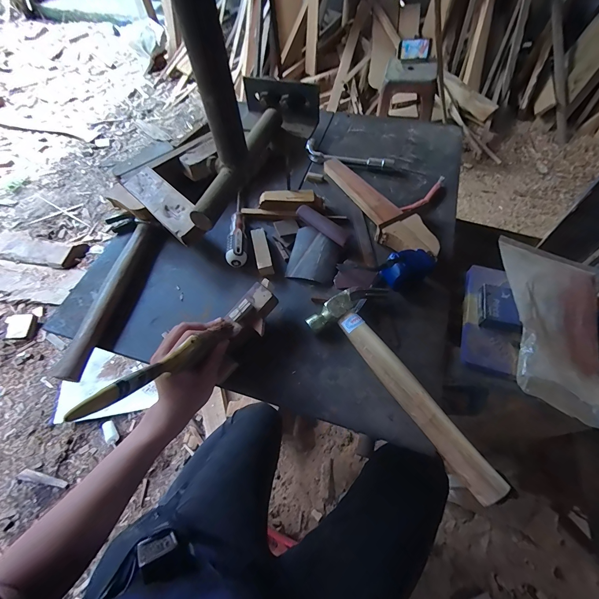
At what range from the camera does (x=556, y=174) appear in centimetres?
185.3

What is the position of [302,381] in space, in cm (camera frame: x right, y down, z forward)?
(0.4, 11.1, 41.3)

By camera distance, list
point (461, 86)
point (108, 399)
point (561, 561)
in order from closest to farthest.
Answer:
point (108, 399)
point (561, 561)
point (461, 86)

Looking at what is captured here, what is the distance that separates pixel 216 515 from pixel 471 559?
83.9 cm

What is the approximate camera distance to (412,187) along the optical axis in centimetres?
60.7

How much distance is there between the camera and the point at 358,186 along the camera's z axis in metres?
0.56

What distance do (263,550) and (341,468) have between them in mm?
539

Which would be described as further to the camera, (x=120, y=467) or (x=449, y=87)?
(x=449, y=87)

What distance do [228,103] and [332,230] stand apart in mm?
257

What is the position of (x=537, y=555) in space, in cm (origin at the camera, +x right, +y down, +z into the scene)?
(71.6, 76.9, 91.5)

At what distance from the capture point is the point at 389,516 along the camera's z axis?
0.48m

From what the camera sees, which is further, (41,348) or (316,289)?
(41,348)

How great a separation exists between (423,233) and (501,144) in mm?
2129

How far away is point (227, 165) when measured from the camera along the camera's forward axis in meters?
0.32

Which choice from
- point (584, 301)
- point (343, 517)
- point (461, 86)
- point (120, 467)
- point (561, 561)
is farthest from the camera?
point (461, 86)

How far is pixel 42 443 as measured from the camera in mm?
1335

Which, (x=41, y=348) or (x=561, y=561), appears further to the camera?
(x=41, y=348)

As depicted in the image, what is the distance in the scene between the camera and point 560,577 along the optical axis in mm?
900

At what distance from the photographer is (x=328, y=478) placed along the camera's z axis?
3.513 feet

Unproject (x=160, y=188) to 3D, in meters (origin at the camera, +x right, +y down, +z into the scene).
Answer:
(-0.236, -0.188, 0.519)

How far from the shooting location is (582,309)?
0.42 m

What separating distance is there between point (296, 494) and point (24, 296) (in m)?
1.80

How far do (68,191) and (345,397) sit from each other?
9.108ft
